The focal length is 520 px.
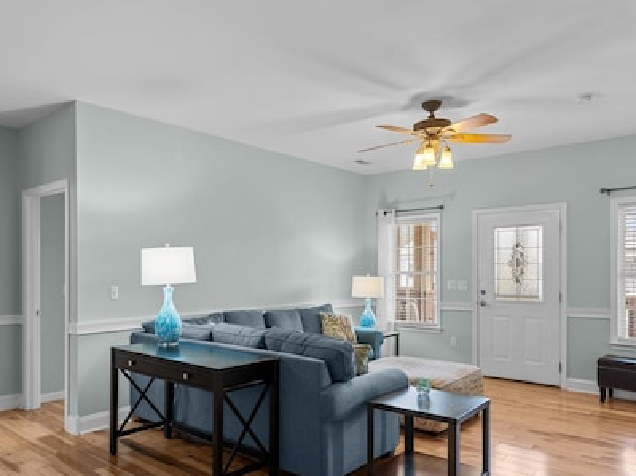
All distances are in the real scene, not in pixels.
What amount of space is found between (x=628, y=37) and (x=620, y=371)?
3392mm

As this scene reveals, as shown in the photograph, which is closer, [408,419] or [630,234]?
[408,419]

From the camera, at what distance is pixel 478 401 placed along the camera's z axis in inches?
127

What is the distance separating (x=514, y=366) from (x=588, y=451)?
248 cm

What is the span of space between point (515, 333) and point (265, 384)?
4.16 meters

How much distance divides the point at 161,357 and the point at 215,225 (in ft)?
7.62

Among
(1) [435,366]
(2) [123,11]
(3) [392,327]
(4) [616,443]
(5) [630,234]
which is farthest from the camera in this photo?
(3) [392,327]

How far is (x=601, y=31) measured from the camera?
131 inches

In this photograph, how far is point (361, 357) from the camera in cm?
342

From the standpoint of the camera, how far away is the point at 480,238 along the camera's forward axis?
6744mm

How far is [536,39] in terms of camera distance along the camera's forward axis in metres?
3.39

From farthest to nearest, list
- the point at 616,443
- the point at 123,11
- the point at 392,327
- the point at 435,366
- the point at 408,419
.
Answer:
the point at 392,327
the point at 435,366
the point at 616,443
the point at 408,419
the point at 123,11

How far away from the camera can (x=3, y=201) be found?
4.75 m

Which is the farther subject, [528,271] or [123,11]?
[528,271]

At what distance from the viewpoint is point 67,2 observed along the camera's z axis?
270 centimetres

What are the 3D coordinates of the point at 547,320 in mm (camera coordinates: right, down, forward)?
(2605, 965, 6183)

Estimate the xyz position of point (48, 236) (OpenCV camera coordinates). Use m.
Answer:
(-2.70, -0.02, 5.01)

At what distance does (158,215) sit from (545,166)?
441 cm

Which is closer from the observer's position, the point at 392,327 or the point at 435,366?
the point at 435,366

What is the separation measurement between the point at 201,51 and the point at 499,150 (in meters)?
4.17

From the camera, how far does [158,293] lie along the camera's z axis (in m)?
4.73

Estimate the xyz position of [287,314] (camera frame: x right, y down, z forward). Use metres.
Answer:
(-0.34, 0.85, 5.67)

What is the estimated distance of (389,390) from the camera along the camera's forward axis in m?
3.39
